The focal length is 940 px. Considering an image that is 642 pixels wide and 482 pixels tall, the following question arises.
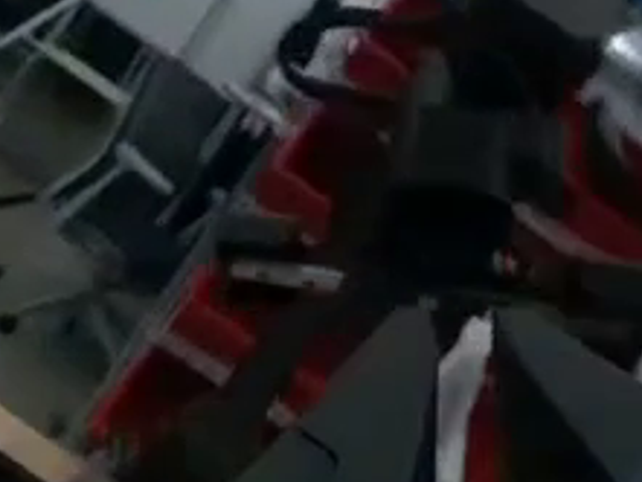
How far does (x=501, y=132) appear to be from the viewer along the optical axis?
35.0 cm

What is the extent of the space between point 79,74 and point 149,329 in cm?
304.4

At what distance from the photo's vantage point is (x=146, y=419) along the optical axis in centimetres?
214.9

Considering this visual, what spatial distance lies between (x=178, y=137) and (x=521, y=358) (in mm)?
3276

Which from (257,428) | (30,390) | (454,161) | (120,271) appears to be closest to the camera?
(454,161)

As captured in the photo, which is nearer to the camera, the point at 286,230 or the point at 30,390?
the point at 286,230

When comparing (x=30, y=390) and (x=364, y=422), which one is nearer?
(x=364, y=422)

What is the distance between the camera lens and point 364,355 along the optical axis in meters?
0.092

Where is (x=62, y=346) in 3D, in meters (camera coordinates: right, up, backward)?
(-0.857, -0.350, -3.219)

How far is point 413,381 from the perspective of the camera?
0.085m

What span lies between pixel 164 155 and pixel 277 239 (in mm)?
2904

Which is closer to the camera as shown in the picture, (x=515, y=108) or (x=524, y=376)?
(x=524, y=376)

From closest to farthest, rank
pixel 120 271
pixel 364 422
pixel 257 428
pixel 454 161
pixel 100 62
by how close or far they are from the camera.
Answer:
1. pixel 364 422
2. pixel 454 161
3. pixel 257 428
4. pixel 120 271
5. pixel 100 62

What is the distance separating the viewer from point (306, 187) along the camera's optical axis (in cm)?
200.0

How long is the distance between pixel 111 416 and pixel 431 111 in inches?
73.23

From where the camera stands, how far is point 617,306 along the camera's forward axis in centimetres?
36.9

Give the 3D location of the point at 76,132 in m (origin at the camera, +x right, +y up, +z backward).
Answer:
(-1.288, 0.584, -5.063)

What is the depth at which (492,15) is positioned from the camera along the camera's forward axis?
1.209ft

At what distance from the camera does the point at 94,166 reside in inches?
127.82

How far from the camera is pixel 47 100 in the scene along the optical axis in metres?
5.040

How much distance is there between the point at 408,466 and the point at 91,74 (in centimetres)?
517.0

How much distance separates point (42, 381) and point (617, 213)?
5.801 feet

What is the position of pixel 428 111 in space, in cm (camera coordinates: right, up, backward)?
(4.3, 5.1, -36.7)
